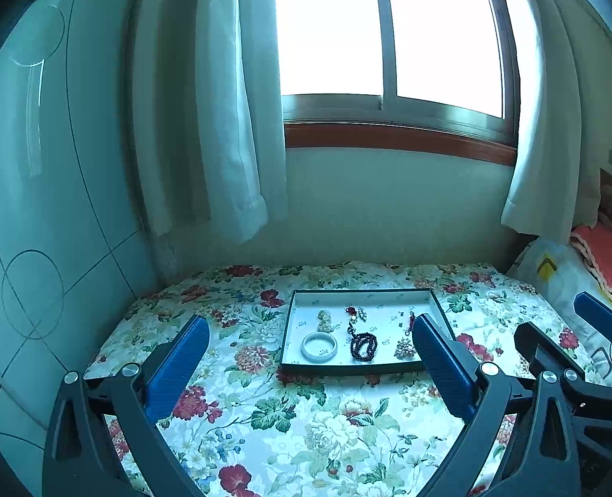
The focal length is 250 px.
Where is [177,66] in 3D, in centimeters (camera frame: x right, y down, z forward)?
(-34.5, -48.2, 45.8)

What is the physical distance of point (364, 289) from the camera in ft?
2.01

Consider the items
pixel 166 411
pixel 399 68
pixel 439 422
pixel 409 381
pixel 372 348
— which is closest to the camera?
pixel 166 411

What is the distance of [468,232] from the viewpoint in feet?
2.42

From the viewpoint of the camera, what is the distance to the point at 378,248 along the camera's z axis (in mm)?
777

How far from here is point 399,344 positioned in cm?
42.8

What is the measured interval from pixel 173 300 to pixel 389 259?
26.60 inches

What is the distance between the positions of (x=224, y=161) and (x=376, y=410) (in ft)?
1.80

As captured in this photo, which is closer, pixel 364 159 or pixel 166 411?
pixel 166 411

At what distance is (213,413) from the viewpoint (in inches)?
12.52

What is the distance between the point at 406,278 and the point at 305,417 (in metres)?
0.48

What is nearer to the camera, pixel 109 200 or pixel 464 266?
pixel 109 200

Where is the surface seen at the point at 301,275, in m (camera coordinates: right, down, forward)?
(-0.013, 0.078, 0.712)

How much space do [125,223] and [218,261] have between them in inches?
13.82

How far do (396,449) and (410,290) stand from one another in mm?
367

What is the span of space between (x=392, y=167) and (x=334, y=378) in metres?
0.58

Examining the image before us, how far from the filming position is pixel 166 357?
7.9 centimetres

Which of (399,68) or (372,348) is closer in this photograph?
(372,348)

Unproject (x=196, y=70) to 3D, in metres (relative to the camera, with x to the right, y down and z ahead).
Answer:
(-0.234, -0.374, 0.384)

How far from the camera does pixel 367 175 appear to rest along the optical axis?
681 mm

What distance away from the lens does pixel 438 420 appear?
27.9 cm

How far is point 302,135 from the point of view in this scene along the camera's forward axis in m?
0.64

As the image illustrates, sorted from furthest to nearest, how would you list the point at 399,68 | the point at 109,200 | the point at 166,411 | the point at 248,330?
the point at 399,68
the point at 109,200
the point at 248,330
the point at 166,411
